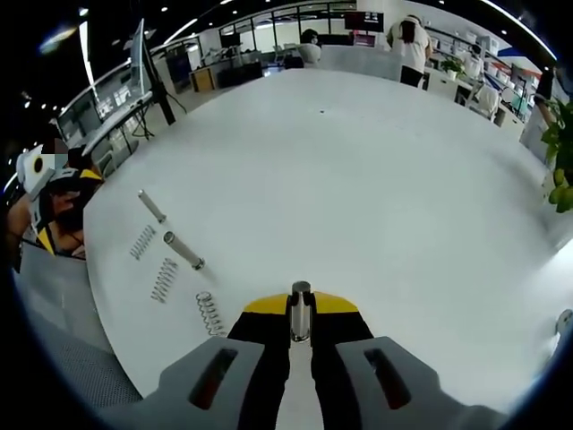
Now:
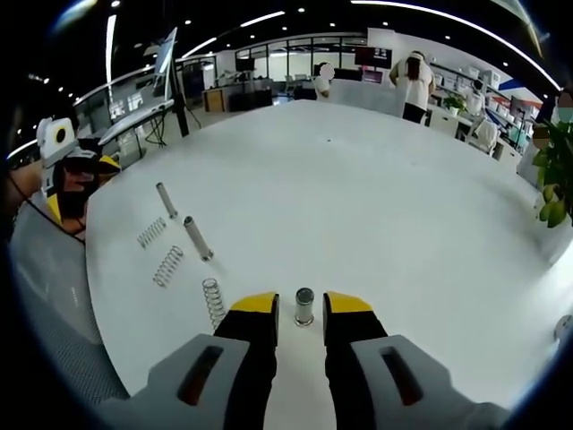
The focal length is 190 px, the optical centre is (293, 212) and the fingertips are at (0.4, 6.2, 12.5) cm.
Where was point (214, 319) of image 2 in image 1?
[213, 333]
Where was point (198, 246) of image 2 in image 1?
[187, 257]
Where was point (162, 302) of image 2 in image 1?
[162, 318]
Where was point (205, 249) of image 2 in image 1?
[195, 259]
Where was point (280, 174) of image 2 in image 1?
[271, 157]
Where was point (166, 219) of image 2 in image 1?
[155, 224]
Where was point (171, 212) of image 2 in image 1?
[159, 217]
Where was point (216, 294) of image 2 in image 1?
[211, 307]
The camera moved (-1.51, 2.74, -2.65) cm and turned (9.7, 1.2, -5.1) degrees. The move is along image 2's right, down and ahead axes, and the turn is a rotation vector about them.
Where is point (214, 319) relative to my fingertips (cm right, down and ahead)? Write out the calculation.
Same point in image 1: (213, 333)
Lens distortion: too large to triangulate
Depth by eye ~ 14.4 cm
Right of the camera ~ -7.3 cm
Down from the camera ~ 9.9 cm
Offset = (right, down, depth) - fingertips = (-7.3, 9.9, 14.4) - (0.4, 6.2, 12.5) = (-7.7, 3.7, 1.9) cm
Between the fingers? no
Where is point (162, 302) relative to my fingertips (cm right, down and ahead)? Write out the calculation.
Same point in image 1: (162, 318)
Lens distortion: too large to triangulate
Depth by eye ~ 14.9 cm
Right of the camera ~ -14.0 cm
Down from the camera ~ 9.6 cm
Offset = (right, down, depth) - fingertips = (-14.0, 9.6, 14.9) - (0.4, 6.2, 12.5) = (-14.4, 3.4, 2.4) cm
Between the fingers? no
